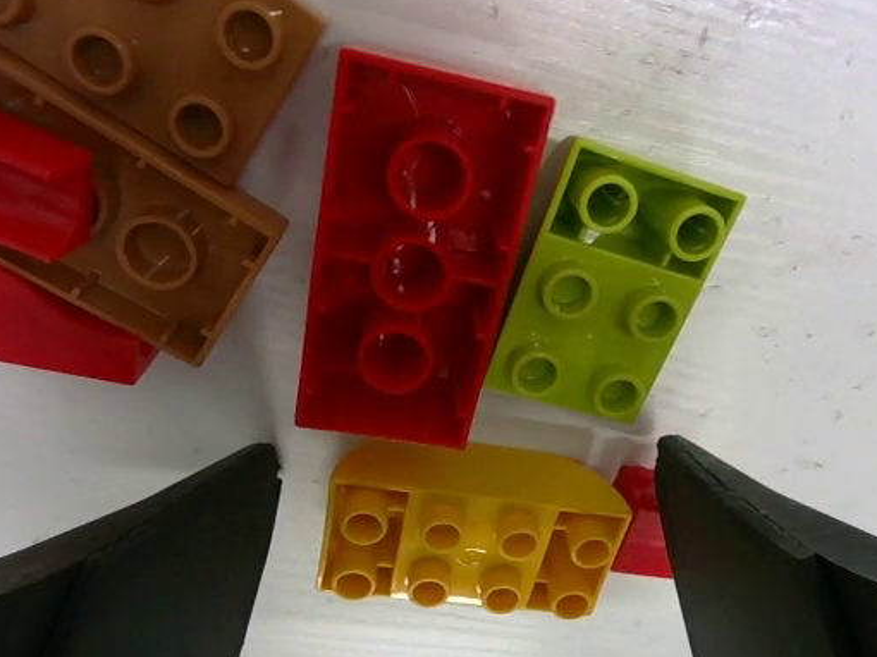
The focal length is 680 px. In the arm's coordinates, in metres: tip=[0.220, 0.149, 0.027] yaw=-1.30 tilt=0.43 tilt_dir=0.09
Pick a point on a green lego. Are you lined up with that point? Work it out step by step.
Green lego: pixel (633, 233)
Where the gripper would land: (466, 454)
Error right in the picture ≈ 0.030 m
Error up in the picture ≈ 0.052 m
Picture right, in the arm's axes = (cos(yaw), sin(yaw)) = (cos(-1.30), sin(-1.30)) = (0.267, -0.964)
Picture up, in the arm's axes = (-sin(yaw), cos(yaw)) = (0.964, 0.267)
Move = error right × picture right + error up × picture up = 0.030 × (0.267, -0.964) + 0.052 × (0.964, 0.267) = (0.058, -0.015) m
New position = tip + move = (0.220, 0.149) + (0.058, -0.015) = (0.278, 0.134) m
Distance to move = √(0.058² + (-0.015)²) = 0.060 m
Lined up (within 0.02 m)? 0.060 ≥ 0.02, so no
